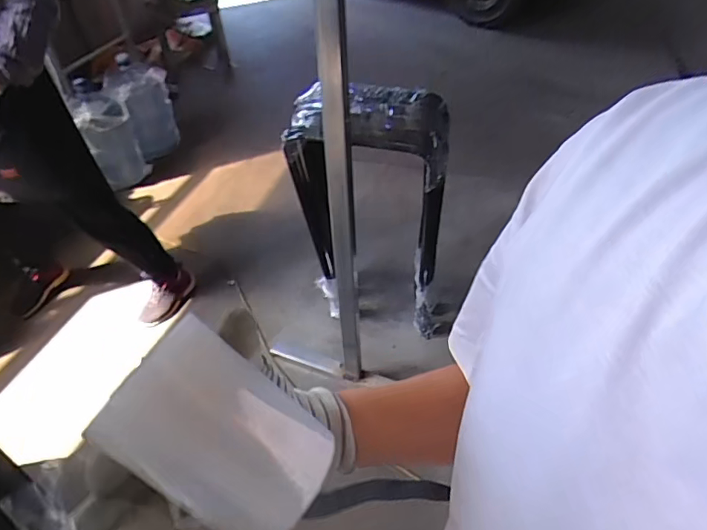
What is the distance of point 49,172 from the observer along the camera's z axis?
149.3cm

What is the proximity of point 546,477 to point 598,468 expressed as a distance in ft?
0.080

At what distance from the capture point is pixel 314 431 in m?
0.272

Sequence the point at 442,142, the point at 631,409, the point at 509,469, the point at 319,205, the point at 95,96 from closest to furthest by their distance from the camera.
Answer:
the point at 631,409
the point at 509,469
the point at 442,142
the point at 319,205
the point at 95,96

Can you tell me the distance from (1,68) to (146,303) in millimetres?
885

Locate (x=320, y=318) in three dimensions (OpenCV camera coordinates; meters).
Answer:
(-0.113, 0.185, 1.782)

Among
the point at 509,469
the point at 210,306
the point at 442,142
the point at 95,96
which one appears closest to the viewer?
the point at 509,469

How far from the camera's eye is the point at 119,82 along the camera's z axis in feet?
8.034

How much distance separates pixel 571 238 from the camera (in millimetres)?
230

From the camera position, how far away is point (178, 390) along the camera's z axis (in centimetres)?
23.9

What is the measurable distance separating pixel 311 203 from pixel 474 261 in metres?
0.974

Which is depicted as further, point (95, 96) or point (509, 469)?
point (95, 96)

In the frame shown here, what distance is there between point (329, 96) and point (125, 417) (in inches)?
35.95

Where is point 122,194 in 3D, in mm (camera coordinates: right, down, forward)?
(-1105, -335, 2482)

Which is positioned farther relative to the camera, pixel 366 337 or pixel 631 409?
pixel 366 337

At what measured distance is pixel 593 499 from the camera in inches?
7.32

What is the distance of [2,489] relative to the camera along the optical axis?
33.0 centimetres

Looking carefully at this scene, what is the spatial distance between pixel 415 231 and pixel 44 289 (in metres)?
1.426

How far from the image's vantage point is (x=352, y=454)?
0.340 meters

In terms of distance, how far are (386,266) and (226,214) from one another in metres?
0.861

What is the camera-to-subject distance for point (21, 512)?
336 mm

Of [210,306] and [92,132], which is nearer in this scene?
[210,306]

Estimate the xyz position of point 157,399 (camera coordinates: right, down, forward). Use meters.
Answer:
(-0.089, 0.061, 0.235)
